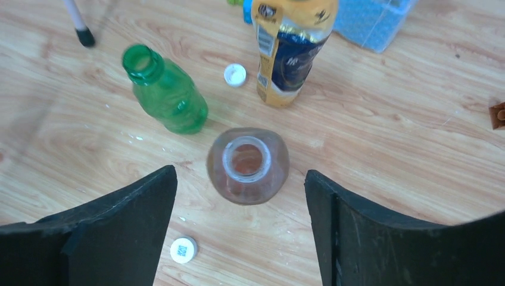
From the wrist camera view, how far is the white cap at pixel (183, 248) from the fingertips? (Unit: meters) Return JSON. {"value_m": 0.216}
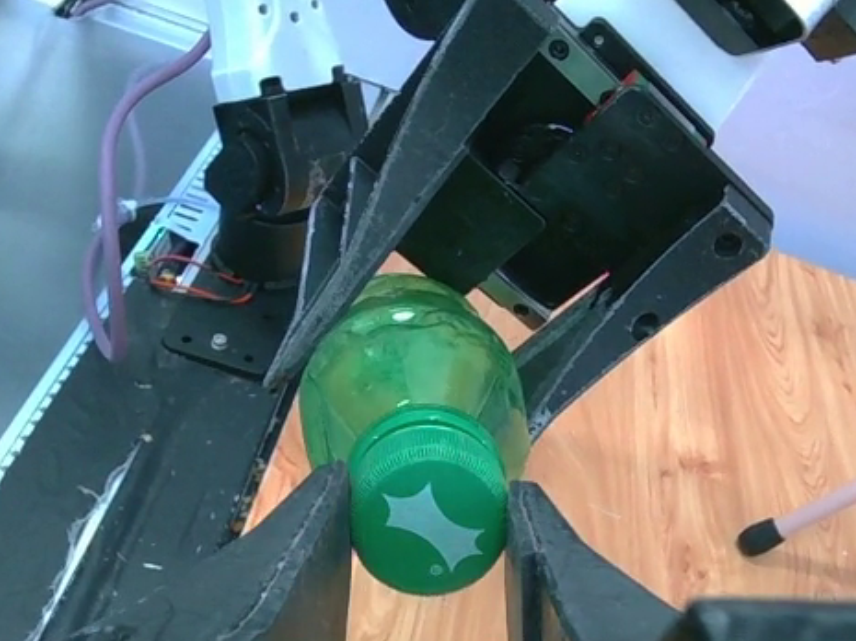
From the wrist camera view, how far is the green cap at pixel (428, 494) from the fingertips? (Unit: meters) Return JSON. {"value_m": 0.012}
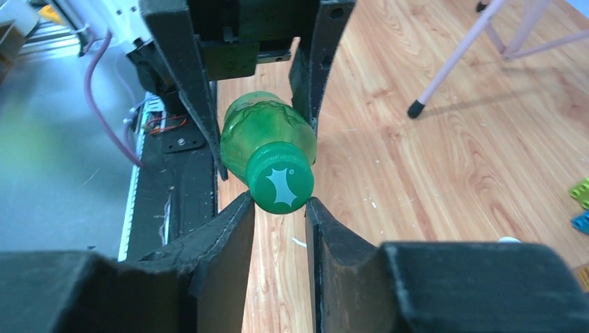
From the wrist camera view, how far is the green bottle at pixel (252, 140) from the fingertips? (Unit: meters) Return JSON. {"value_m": 0.039}
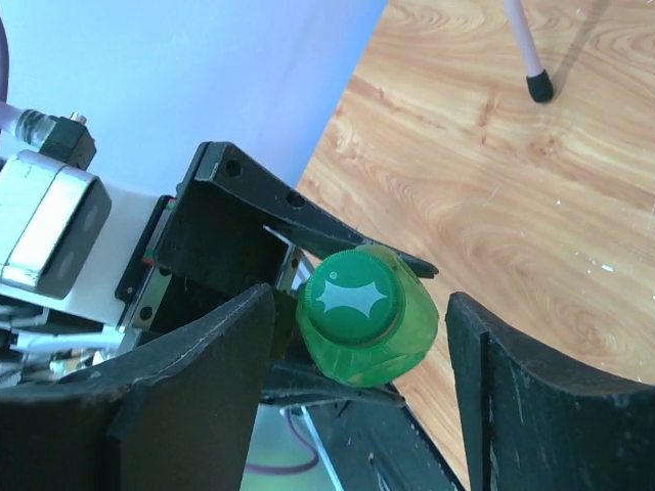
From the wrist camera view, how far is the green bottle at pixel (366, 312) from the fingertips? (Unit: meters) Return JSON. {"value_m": 0.015}
